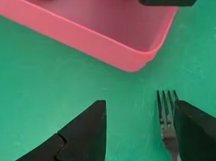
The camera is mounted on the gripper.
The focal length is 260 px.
The z-distance from the camera to the surface at <16, 106> is 27 cm.
The dark metal fork at <167, 120> lies at roughly 27 cm from the camera.
The range from the camera to the surface at <67, 31> is 26 cm.
The surface at <127, 26> is at a depth of 31 cm.
Measured in 3D, the distance from the surface at <26, 92> to the dark metal fork at <167, 120> is 15 cm.
Between the surface at <139, 10> and the surface at <26, 92>, the object deeper in the scene is the surface at <139, 10>.
